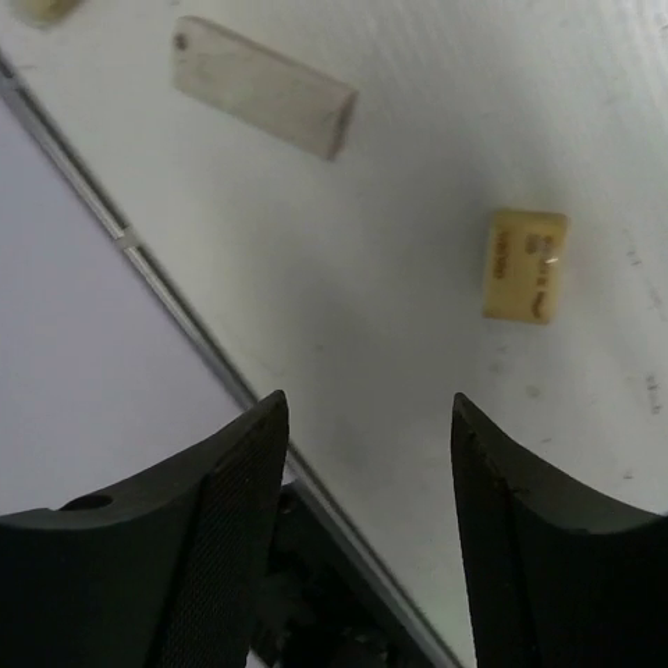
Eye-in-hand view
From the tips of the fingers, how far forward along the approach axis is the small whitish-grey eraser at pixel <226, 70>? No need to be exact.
3 in
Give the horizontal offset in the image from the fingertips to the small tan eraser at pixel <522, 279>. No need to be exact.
Right 2 in
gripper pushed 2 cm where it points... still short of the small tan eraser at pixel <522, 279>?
Yep
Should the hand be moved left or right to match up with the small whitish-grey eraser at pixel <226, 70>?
Left
